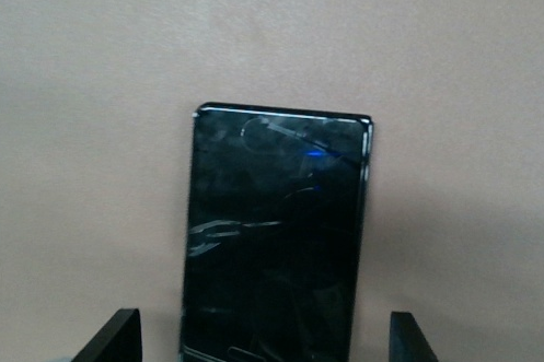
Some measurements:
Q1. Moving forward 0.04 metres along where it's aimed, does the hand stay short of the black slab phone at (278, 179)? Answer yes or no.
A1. no

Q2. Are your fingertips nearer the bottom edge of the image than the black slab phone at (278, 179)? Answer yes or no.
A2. yes

